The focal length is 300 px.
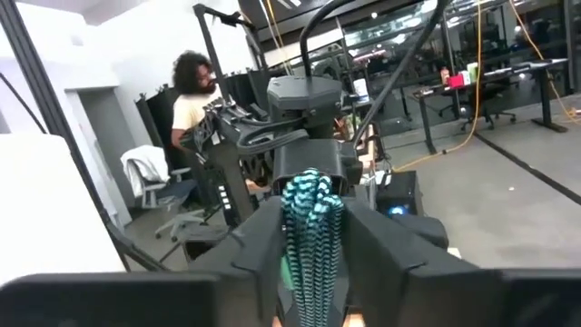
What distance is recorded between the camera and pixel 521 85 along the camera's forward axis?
13.598 ft

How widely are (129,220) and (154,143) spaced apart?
1446mm

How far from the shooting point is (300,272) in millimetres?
107

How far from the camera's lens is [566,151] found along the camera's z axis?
300.4 cm

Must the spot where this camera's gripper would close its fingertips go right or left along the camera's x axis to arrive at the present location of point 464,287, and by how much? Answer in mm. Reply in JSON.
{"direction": "right", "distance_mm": 17}

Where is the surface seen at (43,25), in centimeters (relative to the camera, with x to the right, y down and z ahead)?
(-326.2, -181.9, 390.8)

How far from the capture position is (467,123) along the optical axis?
177.12 inches

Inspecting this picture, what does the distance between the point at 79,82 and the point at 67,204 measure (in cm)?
503.7

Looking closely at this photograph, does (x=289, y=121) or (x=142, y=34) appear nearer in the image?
(x=289, y=121)

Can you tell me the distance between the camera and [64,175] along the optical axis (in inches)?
9.76

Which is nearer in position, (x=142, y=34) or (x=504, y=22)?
(x=504, y=22)

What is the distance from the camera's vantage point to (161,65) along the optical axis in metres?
4.372

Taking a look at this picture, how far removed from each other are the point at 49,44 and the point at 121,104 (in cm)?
114.6

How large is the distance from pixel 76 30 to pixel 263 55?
3500mm

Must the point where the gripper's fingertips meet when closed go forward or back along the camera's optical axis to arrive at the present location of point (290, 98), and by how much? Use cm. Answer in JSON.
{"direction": "forward", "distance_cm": 11.8}

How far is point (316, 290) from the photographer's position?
0.110 metres

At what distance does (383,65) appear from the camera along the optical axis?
452.8 centimetres

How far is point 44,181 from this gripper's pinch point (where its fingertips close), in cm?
22.9

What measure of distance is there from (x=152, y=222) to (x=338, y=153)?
472.6cm

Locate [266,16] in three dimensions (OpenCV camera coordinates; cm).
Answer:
(-31.8, -214.6, 434.8)

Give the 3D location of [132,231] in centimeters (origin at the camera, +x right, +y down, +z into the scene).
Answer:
(-225.1, 99.0, 425.2)

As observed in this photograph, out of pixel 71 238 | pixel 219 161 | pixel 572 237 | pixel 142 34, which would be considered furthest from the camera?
pixel 142 34

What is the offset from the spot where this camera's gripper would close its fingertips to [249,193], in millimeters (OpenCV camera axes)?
(-88, 44, 480)

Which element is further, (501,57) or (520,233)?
(501,57)

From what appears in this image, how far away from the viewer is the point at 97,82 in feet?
14.695

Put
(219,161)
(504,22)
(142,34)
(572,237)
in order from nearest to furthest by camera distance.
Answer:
(219,161) → (572,237) → (504,22) → (142,34)

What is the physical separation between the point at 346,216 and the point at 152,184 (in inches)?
154.37
